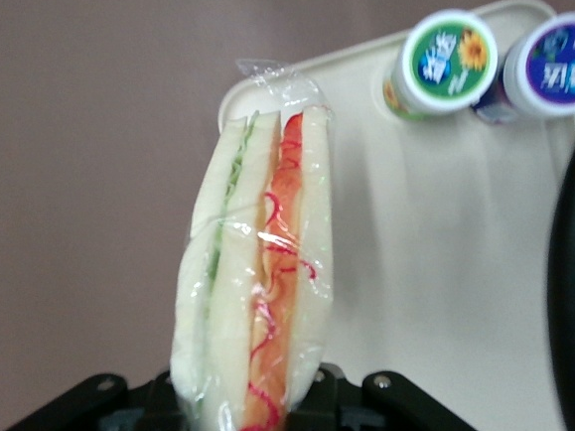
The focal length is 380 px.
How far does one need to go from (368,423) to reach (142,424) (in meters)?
0.051

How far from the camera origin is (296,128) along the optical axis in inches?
5.61

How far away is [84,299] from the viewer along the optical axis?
354 mm

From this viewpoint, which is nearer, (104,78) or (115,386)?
(115,386)

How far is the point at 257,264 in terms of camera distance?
0.357 ft

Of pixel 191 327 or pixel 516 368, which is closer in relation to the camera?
pixel 191 327

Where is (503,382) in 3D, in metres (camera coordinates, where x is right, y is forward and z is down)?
(0.189, 0.334, 0.146)

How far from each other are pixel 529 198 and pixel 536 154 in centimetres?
3.5

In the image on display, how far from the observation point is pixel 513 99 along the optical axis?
23.1cm

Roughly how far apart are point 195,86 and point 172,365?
26.4cm

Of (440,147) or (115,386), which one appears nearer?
(115,386)

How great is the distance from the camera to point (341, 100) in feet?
1.008

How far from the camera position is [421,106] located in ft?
0.754

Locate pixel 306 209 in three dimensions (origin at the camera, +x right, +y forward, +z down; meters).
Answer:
(0.006, 0.120, -0.002)

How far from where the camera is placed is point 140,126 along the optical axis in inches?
12.78

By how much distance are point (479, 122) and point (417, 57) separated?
0.373 ft

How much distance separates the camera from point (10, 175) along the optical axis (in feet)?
1.117
